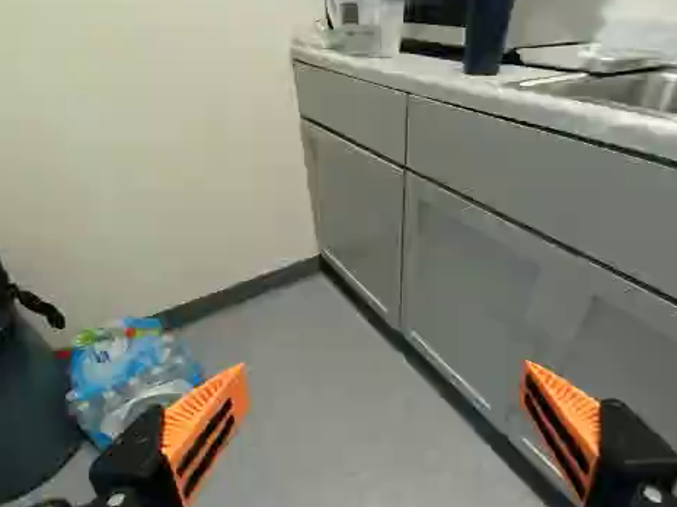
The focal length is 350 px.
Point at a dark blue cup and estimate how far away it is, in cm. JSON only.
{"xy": [488, 18], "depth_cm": 60.9}
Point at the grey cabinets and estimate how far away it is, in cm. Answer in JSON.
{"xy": [338, 209], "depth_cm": 119.6}
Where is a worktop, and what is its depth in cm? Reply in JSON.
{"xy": [658, 130], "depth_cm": 41.2}
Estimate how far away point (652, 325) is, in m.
0.52
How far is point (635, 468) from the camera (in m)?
0.11
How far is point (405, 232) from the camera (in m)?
0.93
